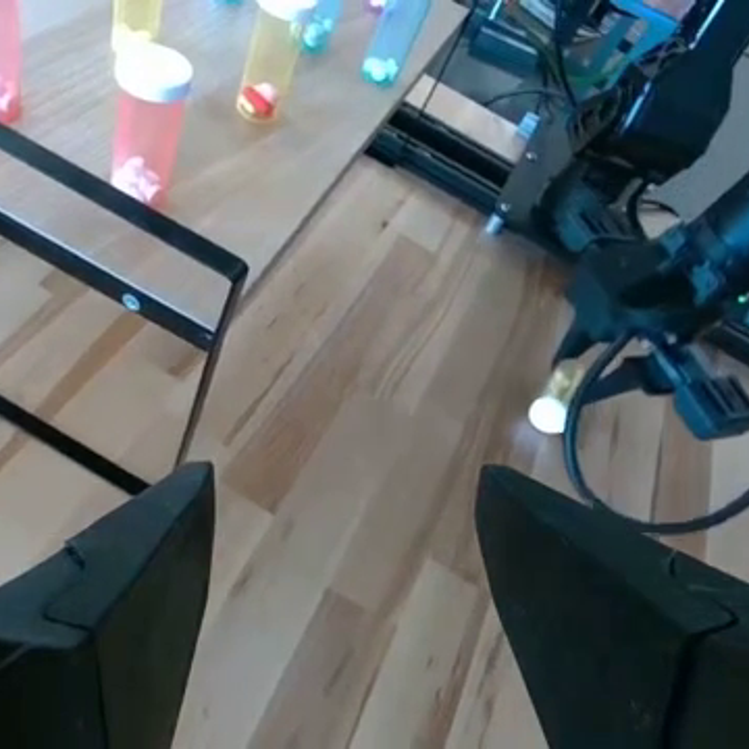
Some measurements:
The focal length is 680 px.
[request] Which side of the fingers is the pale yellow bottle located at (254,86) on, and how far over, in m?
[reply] 0.032 to the left
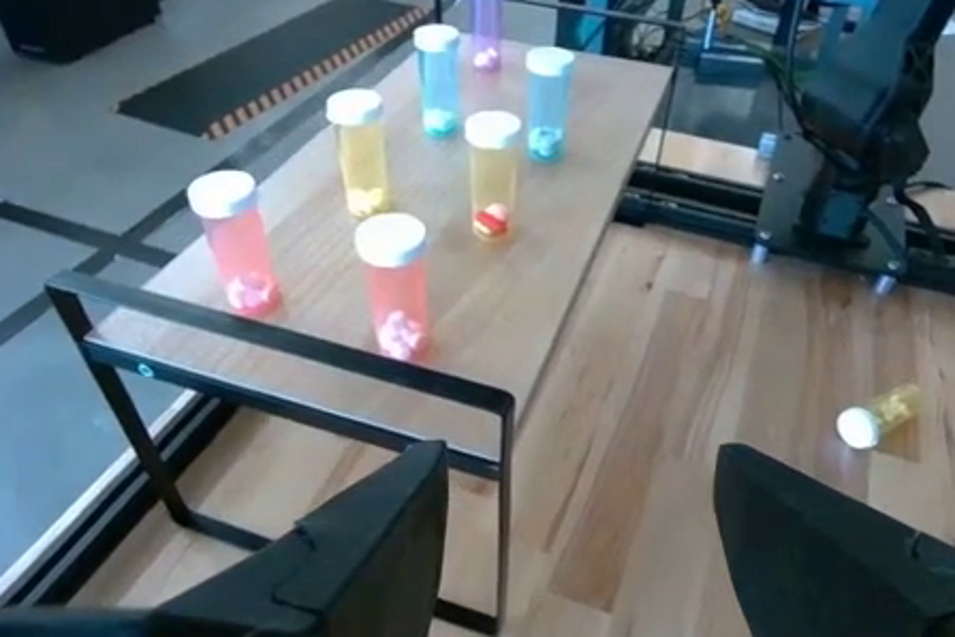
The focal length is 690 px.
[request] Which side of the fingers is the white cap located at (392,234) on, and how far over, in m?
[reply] 0.064 to the left
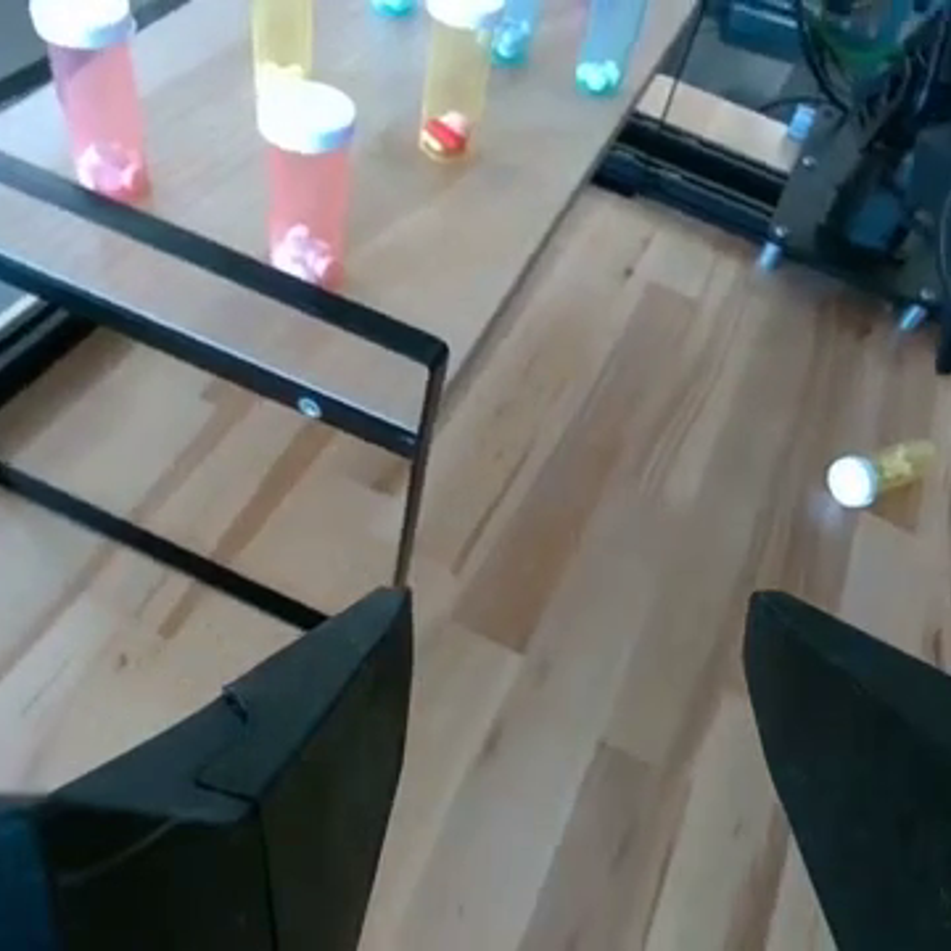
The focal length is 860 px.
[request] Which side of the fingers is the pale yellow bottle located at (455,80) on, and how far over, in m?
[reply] 0.035 to the left
